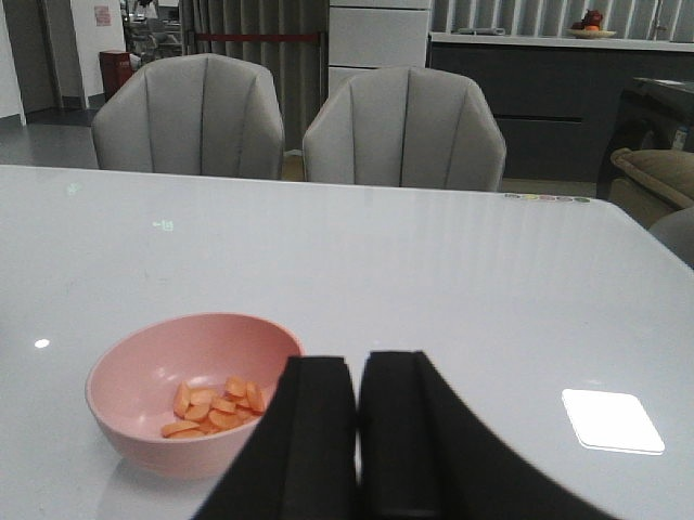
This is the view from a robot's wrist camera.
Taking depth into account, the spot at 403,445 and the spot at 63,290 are fifty-five centimetres apart.
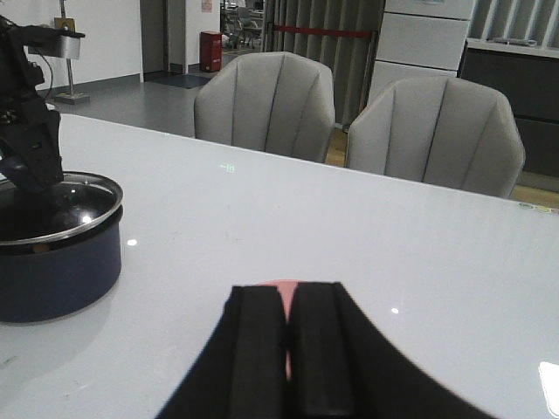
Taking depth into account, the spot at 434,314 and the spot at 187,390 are fifty centimetres apart.
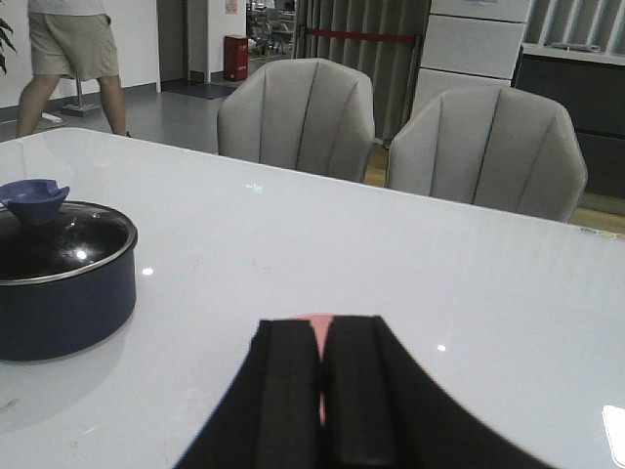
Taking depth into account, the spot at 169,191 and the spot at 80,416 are fifty centimetres apart.
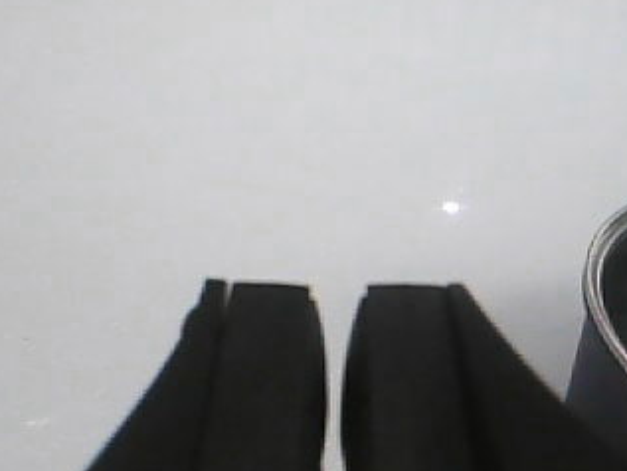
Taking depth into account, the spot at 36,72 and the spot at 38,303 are twenty-four centimetres apart.
